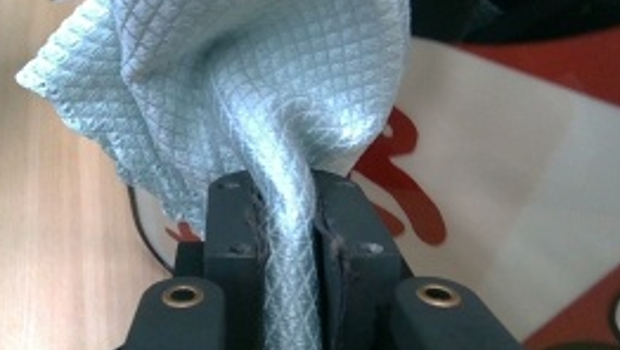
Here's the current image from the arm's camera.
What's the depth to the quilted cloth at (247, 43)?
3.4 in.
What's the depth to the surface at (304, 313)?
3.2 in.
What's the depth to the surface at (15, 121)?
11.8 in.
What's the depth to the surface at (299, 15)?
3.3 in.
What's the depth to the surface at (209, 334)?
2.4 in.
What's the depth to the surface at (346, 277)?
3.0 in.
